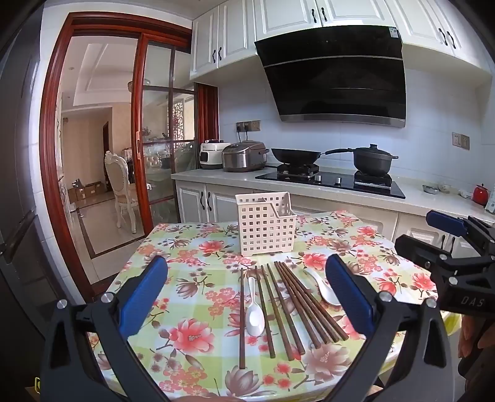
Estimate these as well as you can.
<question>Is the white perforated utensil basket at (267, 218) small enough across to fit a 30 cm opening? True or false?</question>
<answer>True</answer>
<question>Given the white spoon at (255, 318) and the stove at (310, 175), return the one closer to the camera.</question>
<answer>The white spoon</answer>
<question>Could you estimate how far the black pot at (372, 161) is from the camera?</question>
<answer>79.1 cm</answer>
